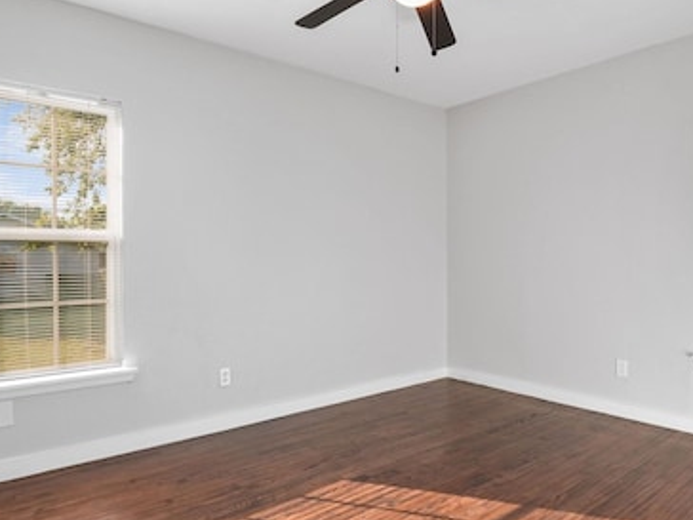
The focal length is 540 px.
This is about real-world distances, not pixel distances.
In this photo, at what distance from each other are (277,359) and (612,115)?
315 centimetres

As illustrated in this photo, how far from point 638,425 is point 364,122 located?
10.6 feet

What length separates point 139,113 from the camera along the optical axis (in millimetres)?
3547

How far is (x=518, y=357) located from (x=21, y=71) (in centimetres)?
409

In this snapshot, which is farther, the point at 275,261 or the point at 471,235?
the point at 471,235

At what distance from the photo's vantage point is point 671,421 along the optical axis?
3.54m

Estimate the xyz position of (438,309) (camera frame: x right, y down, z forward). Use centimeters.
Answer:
(94, 49, 524)

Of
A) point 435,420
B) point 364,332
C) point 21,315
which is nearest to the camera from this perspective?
point 21,315

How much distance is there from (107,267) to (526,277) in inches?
127

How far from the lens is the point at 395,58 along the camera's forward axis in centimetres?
397

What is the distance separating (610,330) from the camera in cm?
393

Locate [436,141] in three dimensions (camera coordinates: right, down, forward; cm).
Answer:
(91, -117, 523)

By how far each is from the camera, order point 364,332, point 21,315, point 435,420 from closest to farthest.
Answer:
point 21,315 → point 435,420 → point 364,332

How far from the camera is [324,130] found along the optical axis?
4426 mm

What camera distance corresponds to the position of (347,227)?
180 inches

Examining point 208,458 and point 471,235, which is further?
point 471,235

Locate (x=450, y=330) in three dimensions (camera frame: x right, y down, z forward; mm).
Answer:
(1056, 703, 5268)

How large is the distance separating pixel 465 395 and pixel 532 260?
131cm

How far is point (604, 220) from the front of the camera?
13.0 ft

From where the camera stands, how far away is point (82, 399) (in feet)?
10.9

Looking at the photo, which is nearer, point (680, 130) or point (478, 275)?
point (680, 130)

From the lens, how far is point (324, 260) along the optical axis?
4.42m

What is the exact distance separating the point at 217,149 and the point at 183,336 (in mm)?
1305
